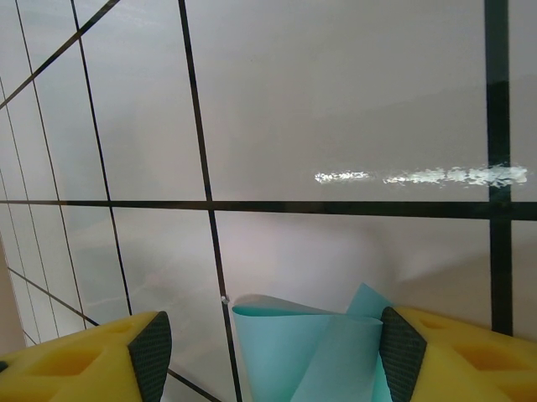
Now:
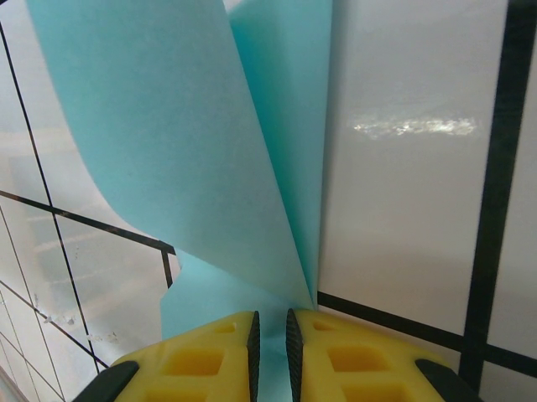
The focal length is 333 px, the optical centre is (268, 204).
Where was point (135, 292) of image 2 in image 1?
out of view
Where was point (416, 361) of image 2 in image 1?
on the gripper
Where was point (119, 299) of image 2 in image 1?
out of view
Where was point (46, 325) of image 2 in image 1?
out of view
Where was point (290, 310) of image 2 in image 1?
on the gripper
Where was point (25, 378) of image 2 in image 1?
out of view
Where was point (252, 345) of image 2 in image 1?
on the gripper
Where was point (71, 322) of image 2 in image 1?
out of view
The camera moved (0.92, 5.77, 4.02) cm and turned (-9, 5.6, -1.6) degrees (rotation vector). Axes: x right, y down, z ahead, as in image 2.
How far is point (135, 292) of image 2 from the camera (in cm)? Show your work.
Same point in image 1: out of view, so can't triangulate
Estimated depth ≈ 14.8 cm
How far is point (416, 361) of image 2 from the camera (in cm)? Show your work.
Same point in image 1: it moves with the camera, so can't triangulate
Estimated depth ≈ 6.2 cm
